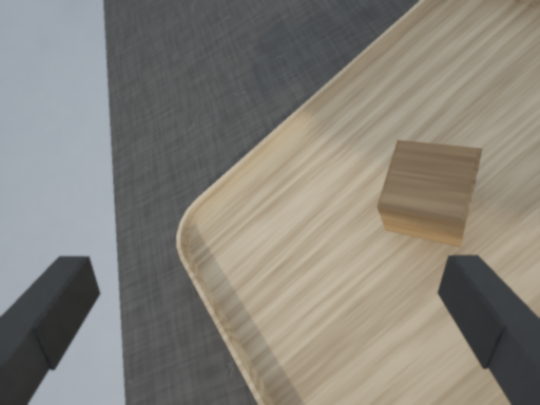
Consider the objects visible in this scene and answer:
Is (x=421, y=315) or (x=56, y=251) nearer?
(x=421, y=315)

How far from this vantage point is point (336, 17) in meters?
0.22

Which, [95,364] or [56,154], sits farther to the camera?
[56,154]

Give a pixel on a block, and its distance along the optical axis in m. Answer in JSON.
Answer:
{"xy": [429, 191], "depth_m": 0.119}

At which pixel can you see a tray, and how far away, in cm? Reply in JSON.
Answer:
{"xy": [325, 238], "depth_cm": 15.7}

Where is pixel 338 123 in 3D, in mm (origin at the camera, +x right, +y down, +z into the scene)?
(35, -40, 180)

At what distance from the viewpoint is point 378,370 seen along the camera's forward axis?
129 millimetres

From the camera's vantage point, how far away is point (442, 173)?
0.393ft

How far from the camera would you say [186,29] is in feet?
0.92

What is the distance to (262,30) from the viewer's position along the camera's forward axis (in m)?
0.24

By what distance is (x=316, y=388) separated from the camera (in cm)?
13.4

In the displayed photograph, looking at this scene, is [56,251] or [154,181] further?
[56,251]

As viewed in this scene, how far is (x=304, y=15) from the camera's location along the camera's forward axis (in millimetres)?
230

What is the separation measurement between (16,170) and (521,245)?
89.36 inches

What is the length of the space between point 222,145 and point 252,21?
4.03 inches

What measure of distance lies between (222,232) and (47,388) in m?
1.40

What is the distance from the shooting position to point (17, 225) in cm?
166.1

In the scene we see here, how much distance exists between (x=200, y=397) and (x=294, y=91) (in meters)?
0.17

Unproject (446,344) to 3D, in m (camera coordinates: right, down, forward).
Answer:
(0.062, 0.050, 0.124)
